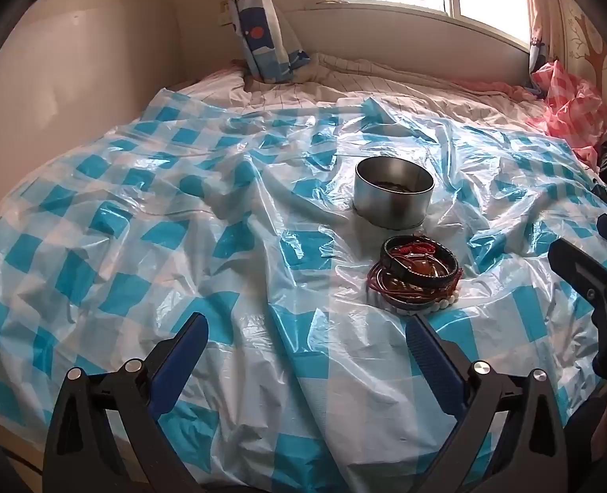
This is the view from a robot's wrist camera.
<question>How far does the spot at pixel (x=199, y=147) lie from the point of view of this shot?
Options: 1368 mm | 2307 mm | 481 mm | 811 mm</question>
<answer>481 mm</answer>
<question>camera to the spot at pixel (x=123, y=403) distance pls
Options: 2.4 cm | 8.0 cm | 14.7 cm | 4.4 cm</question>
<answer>4.4 cm</answer>
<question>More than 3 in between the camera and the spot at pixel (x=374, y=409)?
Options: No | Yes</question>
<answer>Yes</answer>
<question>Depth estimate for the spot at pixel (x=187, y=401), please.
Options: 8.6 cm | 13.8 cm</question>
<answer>13.8 cm</answer>
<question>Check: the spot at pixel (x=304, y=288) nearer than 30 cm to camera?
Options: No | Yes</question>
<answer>Yes</answer>
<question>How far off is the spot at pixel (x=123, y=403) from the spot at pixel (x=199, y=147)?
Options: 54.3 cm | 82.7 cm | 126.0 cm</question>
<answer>54.3 cm</answer>
